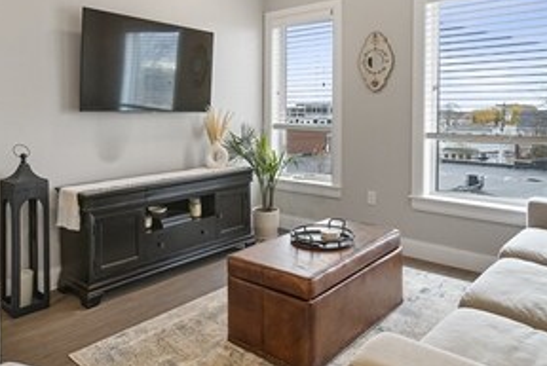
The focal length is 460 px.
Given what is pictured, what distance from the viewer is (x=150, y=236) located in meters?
3.20

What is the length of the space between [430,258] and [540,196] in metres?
0.90

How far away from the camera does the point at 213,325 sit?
2.62 meters

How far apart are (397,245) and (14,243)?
2.19 meters

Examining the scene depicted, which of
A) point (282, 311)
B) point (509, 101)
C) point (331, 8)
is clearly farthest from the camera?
point (331, 8)

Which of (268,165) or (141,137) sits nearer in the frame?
(141,137)

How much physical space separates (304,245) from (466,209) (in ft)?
5.43

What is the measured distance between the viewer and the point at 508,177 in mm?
3518

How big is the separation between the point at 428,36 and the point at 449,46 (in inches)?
6.8

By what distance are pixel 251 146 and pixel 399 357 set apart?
10.6 feet

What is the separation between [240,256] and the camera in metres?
2.31

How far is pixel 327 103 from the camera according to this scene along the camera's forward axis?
14.2 feet

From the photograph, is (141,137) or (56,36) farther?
(141,137)

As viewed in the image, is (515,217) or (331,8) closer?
(515,217)

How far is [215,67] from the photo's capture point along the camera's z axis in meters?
4.09

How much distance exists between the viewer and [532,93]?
3.30m

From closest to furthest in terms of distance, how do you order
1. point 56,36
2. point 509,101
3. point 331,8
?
point 56,36
point 509,101
point 331,8

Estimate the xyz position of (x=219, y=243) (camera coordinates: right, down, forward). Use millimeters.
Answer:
(-455, 443, 3747)

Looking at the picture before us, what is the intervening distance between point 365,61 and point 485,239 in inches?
64.7

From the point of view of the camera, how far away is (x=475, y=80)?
3.50 m

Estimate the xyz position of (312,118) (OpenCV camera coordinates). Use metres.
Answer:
(0.35, -0.66, 4.46)

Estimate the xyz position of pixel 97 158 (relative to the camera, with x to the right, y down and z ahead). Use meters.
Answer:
(-1.29, -0.20, 3.24)

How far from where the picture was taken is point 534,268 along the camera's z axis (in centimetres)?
222
